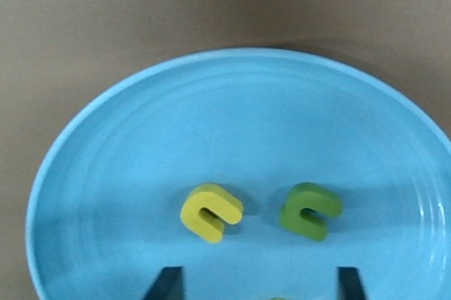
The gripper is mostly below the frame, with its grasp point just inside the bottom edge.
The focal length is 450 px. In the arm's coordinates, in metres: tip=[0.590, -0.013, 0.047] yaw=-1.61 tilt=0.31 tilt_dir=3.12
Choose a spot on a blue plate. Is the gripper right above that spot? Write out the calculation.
Blue plate: at (261, 114)
Spot straight below the gripper: (264, 213)
Error right in the image: about 0.001 m
Error up in the image: about 0.050 m
Image right, in the arm's axes = (cos(yaw), sin(yaw)) = (cos(-1.61), sin(-1.61)) = (-0.039, -0.999)
Image up, in the arm's axes = (-sin(yaw), cos(yaw)) = (0.999, -0.039)
Move = error right * image right + error up * image up = 0.001 * (-0.039, -0.999) + 0.050 * (0.999, -0.039) = (0.050, -0.003) m
Target = tip + move = (0.590, -0.013) + (0.050, -0.003) = (0.640, -0.016) m
Distance to move = sqrt(0.050^2 + (-0.003)^2) = 0.050 m
Lined up (within 0.02 m)? 0.050 >= 0.02, so no
